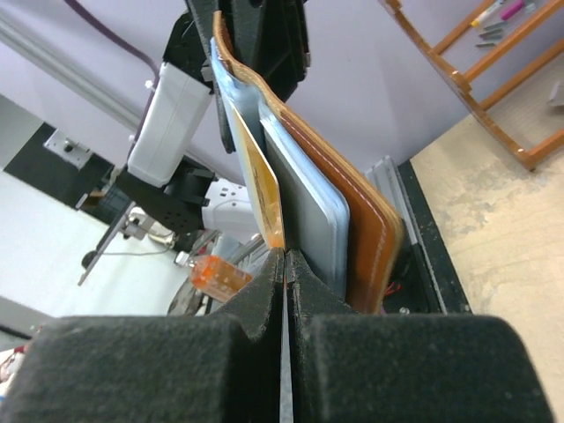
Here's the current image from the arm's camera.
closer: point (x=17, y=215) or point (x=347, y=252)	Point (x=347, y=252)
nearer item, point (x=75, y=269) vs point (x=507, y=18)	Point (x=507, y=18)
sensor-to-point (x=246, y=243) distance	123.4 cm
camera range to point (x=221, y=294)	86.5 cm
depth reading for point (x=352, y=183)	10.1 cm
